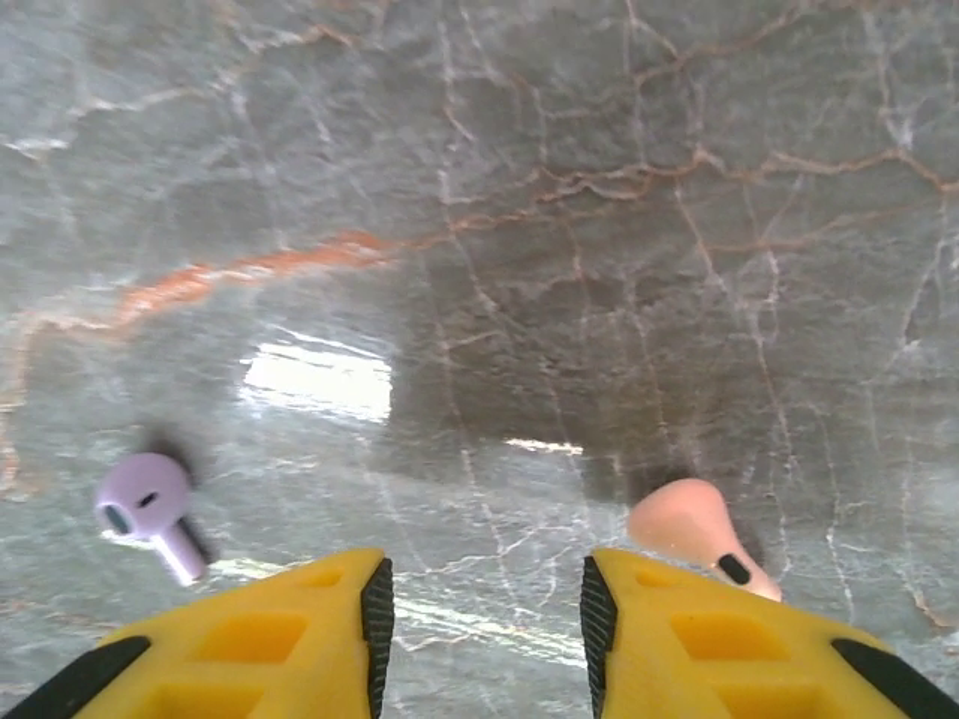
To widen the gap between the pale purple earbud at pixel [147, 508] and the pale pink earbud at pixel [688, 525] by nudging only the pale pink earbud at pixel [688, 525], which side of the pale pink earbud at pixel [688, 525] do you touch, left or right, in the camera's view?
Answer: left
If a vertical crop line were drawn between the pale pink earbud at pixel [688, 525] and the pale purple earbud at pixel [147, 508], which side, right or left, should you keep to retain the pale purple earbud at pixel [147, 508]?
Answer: left
